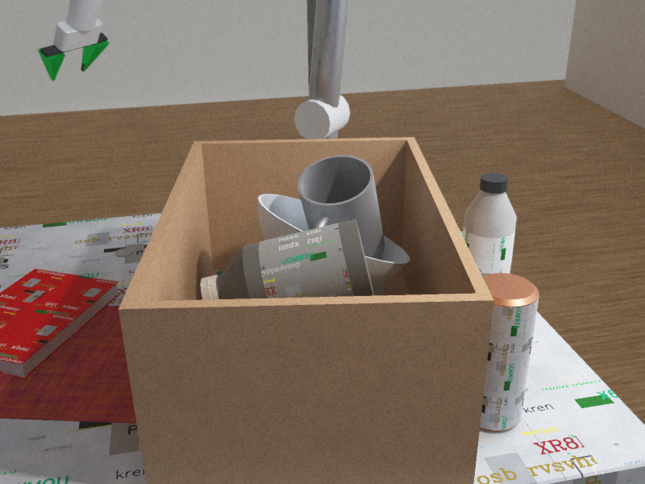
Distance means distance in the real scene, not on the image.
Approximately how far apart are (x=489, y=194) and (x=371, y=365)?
0.325m

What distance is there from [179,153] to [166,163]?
172 mm

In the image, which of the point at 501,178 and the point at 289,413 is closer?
the point at 289,413

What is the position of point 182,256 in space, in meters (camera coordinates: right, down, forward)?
(-0.135, 0.014, 0.676)

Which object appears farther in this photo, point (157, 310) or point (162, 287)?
point (162, 287)

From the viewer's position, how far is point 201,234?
797mm

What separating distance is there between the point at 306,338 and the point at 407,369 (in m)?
0.079

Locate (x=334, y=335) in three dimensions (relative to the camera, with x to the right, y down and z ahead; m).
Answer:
(0.008, 0.067, 0.497)

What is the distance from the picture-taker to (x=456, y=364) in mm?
510

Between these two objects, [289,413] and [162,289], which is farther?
[162,289]

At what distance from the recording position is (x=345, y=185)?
0.749 m

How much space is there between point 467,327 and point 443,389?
0.056 m

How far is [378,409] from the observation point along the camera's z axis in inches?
20.71

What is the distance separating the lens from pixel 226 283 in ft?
1.906

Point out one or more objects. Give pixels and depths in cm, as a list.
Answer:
- can (508, 349): 57.4 cm

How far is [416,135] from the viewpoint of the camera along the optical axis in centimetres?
432.8

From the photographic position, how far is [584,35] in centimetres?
506.5

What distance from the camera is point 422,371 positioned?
51.2 centimetres
